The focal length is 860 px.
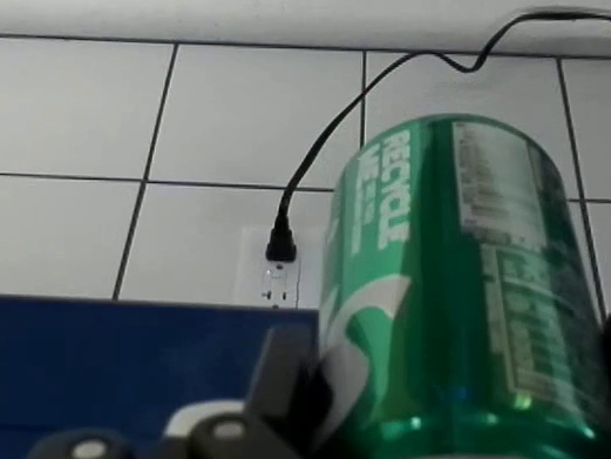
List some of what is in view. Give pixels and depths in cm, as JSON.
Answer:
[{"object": "can", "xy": [459, 270], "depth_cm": 15.6}]

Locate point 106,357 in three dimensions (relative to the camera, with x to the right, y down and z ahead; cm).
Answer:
(-6.6, 4.3, 28.3)

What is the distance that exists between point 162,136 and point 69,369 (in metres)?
0.575

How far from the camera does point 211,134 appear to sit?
0.837m

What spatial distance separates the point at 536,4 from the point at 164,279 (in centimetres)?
45.5

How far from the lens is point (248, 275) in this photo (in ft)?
2.348

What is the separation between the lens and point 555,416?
0.439 feet

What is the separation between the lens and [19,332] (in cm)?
28.9

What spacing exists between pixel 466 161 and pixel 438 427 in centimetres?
7.1

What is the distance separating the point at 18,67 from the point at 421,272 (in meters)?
0.835

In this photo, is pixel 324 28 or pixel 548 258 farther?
pixel 324 28

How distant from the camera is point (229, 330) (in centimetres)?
29.0

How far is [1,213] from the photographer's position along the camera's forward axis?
30.17 inches

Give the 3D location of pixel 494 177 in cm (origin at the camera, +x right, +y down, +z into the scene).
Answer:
(3.9, -1.1, 18.0)

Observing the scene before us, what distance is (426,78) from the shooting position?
0.886 metres

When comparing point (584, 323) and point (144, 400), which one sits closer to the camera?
point (584, 323)

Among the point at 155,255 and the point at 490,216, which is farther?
the point at 155,255

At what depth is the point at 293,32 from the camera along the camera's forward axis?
91.3 cm
